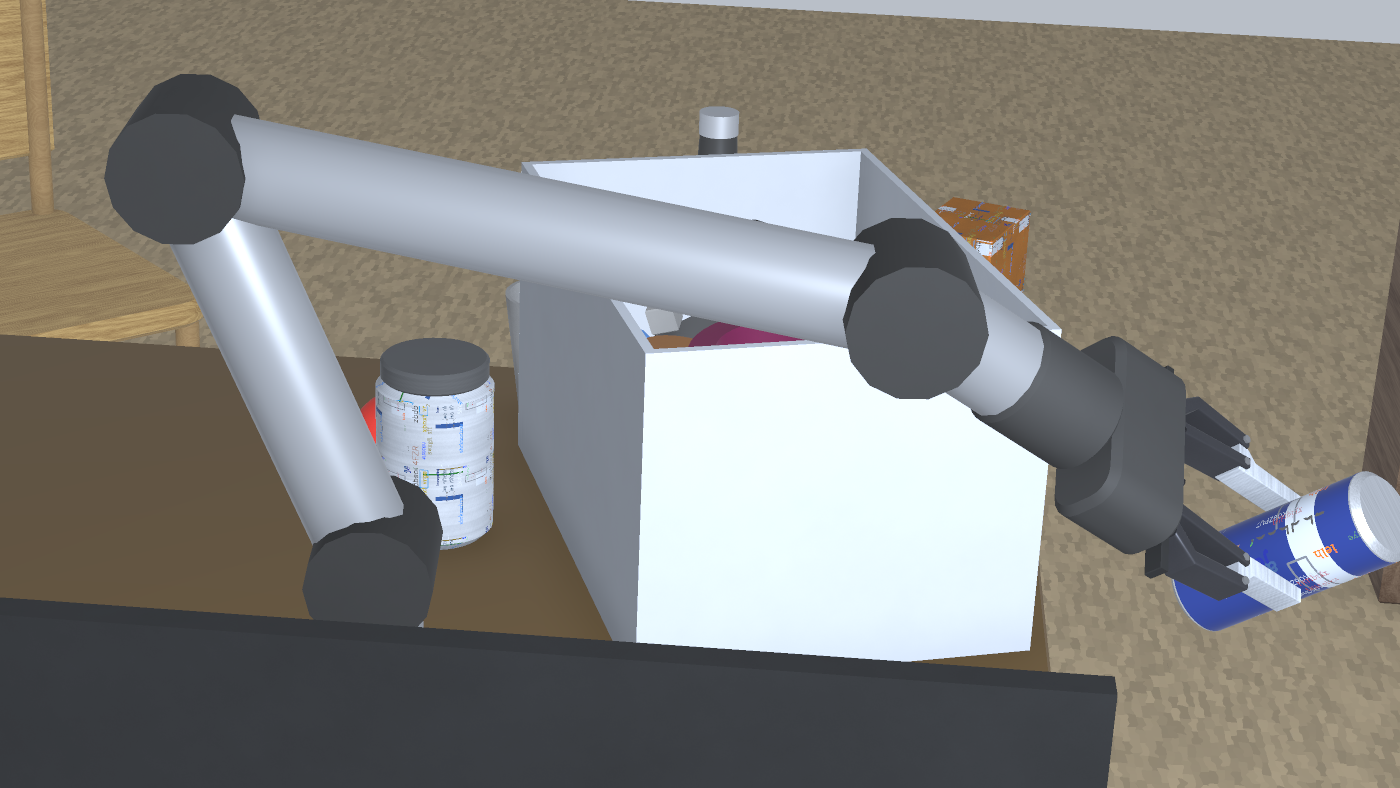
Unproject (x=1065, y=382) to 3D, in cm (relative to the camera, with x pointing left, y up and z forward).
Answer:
(-18.9, 0.6, 130.9)

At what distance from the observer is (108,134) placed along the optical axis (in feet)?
16.795

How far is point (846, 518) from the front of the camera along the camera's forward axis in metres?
1.550

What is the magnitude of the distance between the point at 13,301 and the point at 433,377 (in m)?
1.396

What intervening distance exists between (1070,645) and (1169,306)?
1.328 metres

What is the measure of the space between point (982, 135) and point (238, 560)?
382.7cm

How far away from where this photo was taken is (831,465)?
1.534 meters

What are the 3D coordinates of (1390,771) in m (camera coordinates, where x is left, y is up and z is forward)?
(-0.807, -0.441, 2.961)

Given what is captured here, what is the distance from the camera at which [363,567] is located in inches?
54.48

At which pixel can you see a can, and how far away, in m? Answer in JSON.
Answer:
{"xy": [1309, 545], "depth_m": 1.395}

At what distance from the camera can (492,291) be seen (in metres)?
4.353

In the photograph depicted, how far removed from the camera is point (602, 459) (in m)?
1.608

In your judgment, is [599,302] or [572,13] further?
[572,13]

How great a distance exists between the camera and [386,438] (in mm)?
1700

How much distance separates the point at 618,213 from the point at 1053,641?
2048 millimetres

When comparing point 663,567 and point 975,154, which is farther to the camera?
point 975,154

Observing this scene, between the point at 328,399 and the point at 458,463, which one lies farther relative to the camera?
the point at 458,463

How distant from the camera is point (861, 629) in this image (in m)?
1.583
